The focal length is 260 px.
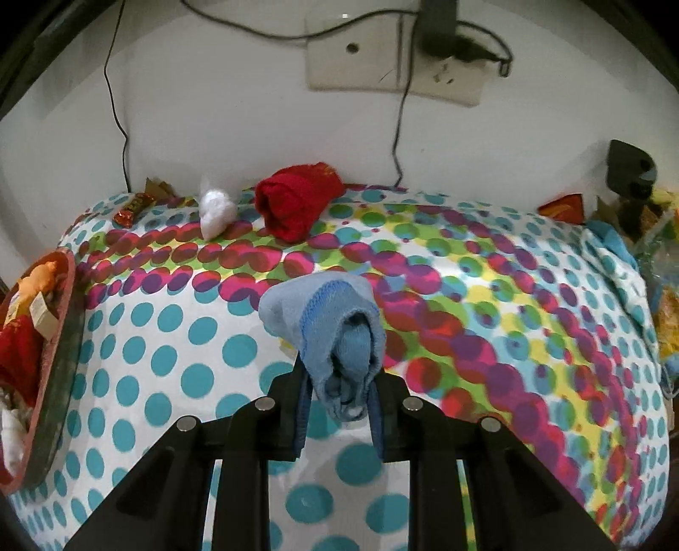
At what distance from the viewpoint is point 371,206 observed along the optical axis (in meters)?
0.263

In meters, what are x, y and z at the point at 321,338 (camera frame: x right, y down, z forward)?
(-0.005, 0.016, 0.083)

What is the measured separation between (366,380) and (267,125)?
0.268 m

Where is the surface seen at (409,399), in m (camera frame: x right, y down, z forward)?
(0.023, 0.037, 0.079)

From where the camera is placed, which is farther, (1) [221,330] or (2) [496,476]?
(1) [221,330]

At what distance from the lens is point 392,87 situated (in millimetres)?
193

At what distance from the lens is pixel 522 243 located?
232 mm

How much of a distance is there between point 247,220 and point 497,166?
28.9cm

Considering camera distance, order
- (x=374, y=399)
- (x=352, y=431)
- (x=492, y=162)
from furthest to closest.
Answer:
1. (x=492, y=162)
2. (x=352, y=431)
3. (x=374, y=399)

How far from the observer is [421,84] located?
0.186m

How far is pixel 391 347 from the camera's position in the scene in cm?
16.2

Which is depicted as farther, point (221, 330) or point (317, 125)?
point (317, 125)

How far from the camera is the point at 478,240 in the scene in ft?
0.757

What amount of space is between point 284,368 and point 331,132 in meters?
0.232

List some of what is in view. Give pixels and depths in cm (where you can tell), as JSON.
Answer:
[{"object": "candy wrapper", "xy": [134, 208], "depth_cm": 26.6}, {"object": "red sock roll", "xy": [295, 204], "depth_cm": 20.3}, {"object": "light blue rolled sock", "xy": [335, 335], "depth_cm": 7.9}, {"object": "socket", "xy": [391, 59]}, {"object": "small white roll", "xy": [217, 212], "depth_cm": 21.6}]

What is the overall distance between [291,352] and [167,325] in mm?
104

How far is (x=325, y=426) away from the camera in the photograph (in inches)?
5.14

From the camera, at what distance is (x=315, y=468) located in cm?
11.5
